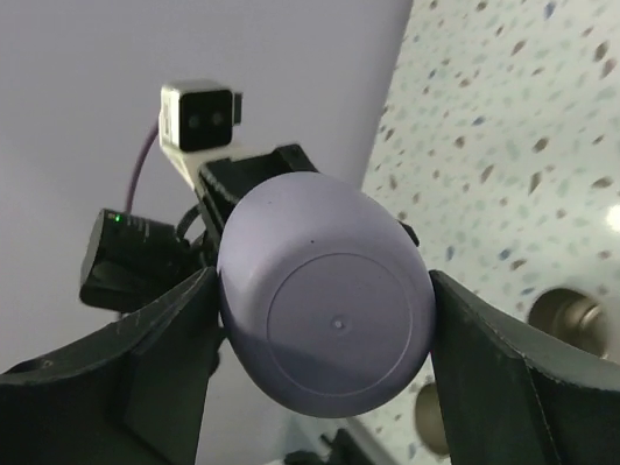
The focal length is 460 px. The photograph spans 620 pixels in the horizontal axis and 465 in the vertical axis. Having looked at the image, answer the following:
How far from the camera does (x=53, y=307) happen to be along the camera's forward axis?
0.695 metres

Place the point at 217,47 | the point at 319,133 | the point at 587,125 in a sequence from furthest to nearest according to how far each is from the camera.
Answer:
the point at 319,133 → the point at 217,47 → the point at 587,125

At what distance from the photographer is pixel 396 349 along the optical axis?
120mm

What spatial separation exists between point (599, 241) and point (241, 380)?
0.662 metres

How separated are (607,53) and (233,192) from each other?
44.6cm

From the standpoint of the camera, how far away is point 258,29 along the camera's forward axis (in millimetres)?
720

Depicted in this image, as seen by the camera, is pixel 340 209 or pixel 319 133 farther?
pixel 319 133

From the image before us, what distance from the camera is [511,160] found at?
55.6 centimetres

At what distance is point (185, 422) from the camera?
0.370 feet

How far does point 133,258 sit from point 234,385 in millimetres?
615

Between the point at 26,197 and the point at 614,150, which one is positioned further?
the point at 26,197

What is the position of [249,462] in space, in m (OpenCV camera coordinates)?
(-0.122, 0.467, 0.938)

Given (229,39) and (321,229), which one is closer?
(321,229)

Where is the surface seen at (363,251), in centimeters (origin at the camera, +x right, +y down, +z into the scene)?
(1.3, 0.5, 11.5)

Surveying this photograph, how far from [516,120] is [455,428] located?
0.536 m

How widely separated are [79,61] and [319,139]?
386 mm

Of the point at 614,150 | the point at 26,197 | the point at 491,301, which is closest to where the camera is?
the point at 614,150

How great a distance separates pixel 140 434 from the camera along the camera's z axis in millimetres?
88

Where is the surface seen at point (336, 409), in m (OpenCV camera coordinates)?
(0.007, 0.047, 0.122)

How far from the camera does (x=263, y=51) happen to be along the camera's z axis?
733 mm

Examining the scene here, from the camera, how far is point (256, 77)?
29.06 inches

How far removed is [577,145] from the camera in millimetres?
483

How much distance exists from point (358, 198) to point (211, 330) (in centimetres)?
5.7
